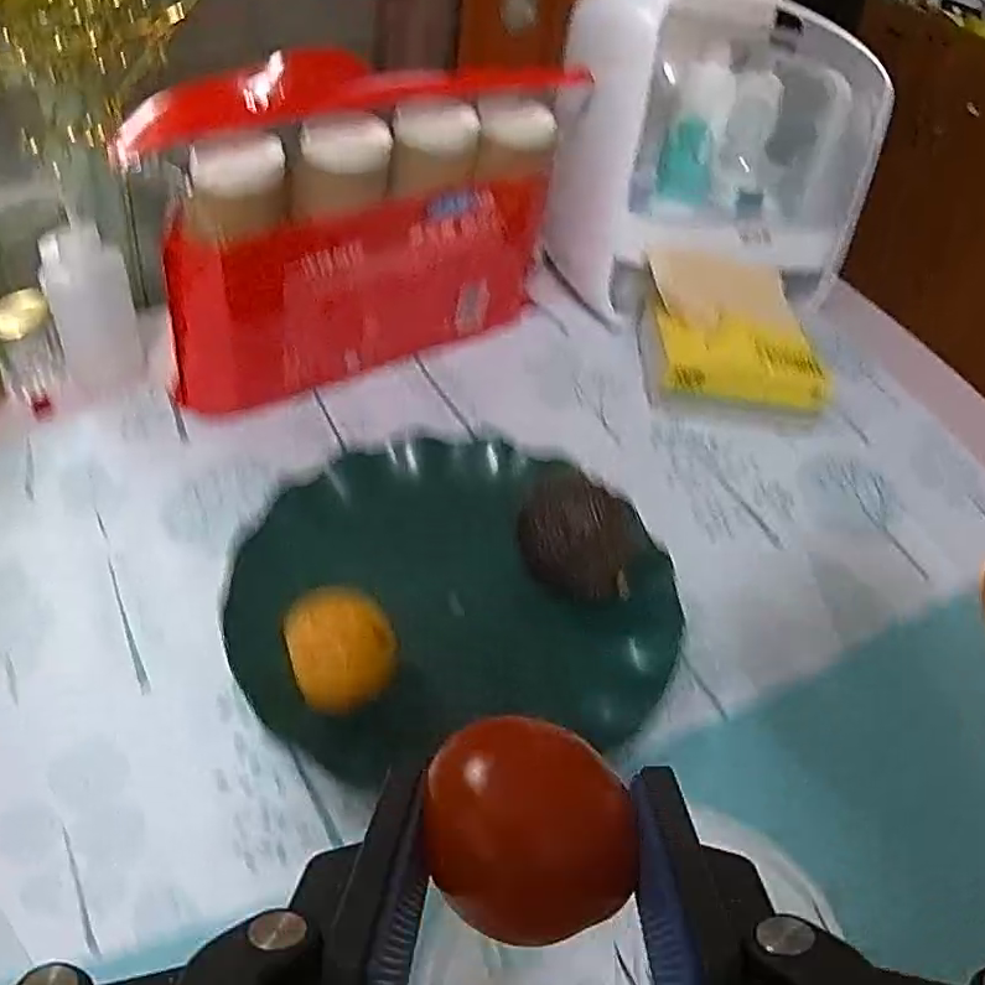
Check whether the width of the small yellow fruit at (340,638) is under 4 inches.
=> Yes
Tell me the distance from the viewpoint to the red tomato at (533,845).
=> 3.9 inches
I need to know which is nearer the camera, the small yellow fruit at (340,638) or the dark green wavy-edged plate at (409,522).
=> The small yellow fruit
